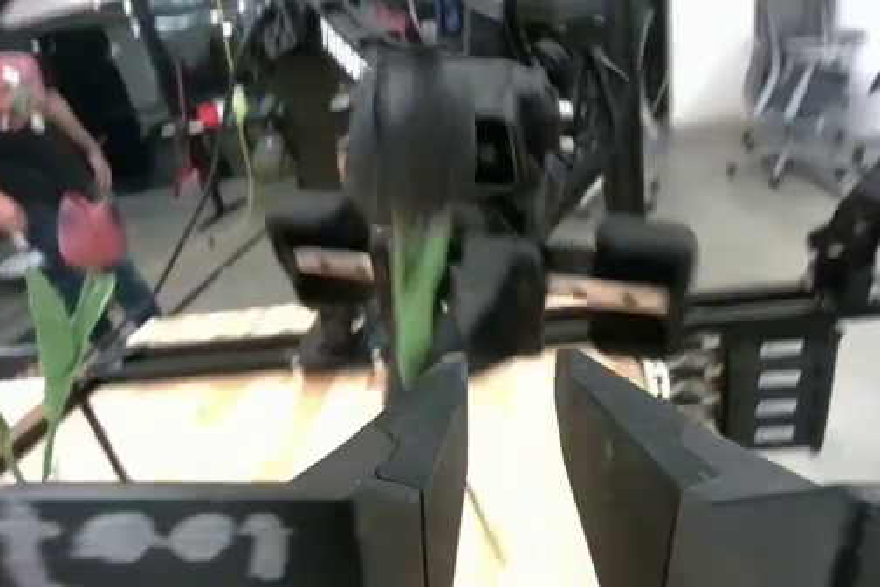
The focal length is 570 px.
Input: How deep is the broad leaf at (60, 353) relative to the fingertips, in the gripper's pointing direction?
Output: Estimated 23.3 cm.
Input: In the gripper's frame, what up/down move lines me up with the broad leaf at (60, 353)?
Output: Move the gripper 11.8 cm down.
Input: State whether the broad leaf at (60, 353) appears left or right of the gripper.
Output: left
